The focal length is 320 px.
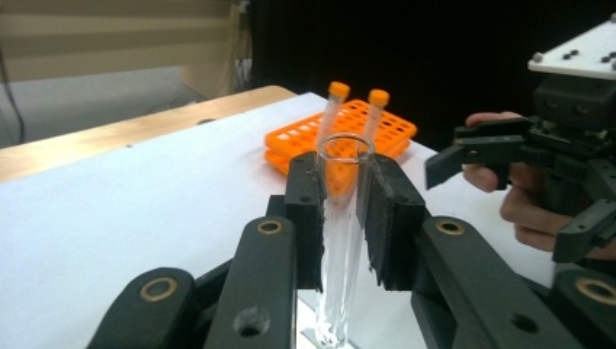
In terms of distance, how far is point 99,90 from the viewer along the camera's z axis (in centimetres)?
165.1

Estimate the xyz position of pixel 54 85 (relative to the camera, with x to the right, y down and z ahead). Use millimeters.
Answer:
(-1126, -399, 1391)

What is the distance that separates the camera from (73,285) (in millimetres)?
251

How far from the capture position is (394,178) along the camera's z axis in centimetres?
9.0

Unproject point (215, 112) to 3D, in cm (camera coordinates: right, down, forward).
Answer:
(-16.8, -11.4, 57.8)

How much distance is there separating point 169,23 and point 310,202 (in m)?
1.718

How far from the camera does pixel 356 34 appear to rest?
1214 millimetres

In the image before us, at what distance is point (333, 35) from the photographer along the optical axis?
1.289m

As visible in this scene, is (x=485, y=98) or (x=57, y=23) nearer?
(x=485, y=98)

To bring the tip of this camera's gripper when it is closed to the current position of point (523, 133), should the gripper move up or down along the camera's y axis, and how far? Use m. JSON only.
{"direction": "up", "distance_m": 0.035}

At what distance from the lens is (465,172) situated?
0.273 metres

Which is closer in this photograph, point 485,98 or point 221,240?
point 221,240

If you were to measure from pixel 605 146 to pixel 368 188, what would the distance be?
0.202 meters

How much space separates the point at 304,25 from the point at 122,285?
1341mm

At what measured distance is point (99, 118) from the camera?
166.2 cm

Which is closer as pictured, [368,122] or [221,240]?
[221,240]

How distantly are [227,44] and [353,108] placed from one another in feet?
4.923

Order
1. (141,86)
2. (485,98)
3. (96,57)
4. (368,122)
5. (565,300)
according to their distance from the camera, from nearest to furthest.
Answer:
(565,300) < (368,122) < (485,98) < (96,57) < (141,86)

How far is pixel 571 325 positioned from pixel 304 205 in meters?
0.058

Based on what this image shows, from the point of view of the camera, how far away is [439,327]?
6.9 cm

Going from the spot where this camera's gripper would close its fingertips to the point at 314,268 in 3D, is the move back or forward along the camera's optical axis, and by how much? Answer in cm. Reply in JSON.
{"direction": "back", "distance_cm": 2.6}

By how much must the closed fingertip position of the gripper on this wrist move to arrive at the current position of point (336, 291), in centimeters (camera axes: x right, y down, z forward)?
(0.0, 3.8, -0.4)

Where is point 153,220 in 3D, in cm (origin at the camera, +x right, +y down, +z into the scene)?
(-15.8, 4.7, 32.2)

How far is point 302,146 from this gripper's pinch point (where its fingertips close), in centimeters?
29.3

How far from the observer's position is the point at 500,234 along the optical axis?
401 millimetres

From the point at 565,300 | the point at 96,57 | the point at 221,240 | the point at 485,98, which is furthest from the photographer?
the point at 96,57

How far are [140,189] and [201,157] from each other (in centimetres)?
9.3
